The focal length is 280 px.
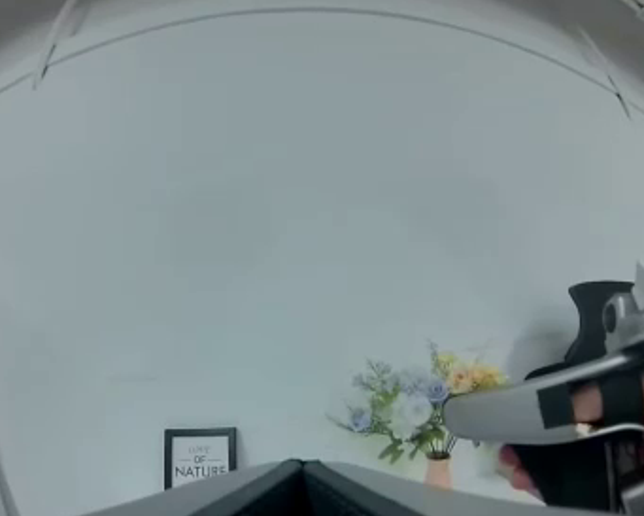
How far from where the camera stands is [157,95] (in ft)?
2.25

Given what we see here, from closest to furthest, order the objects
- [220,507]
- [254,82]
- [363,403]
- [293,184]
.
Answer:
[220,507] → [363,403] → [293,184] → [254,82]

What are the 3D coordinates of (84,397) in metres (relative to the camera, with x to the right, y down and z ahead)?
(-0.531, 0.288, 0.453)

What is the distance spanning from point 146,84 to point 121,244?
0.49 m

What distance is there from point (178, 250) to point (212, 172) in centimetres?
19.7

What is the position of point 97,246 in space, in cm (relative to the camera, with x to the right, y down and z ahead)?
(-51.8, -5.0, 55.8)

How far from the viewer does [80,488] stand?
37.8 cm

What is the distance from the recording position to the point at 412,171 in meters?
0.69

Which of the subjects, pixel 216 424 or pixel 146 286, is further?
pixel 146 286

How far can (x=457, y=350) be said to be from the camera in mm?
582

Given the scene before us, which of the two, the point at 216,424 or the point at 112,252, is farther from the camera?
the point at 112,252

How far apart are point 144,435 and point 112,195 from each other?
568 mm

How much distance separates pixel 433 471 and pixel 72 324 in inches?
32.39

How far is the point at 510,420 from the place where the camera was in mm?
109

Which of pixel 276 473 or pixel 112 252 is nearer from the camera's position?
pixel 276 473

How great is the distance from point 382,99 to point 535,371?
0.78 m

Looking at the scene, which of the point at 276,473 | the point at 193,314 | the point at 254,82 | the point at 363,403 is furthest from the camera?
the point at 254,82

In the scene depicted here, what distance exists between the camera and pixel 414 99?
0.75m

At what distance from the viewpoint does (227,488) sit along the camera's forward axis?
0.223ft

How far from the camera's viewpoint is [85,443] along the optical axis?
1.376ft

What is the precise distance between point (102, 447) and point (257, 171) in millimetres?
721

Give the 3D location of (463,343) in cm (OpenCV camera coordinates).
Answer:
(32.0, 17.8, 58.8)

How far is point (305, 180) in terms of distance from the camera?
65.1cm
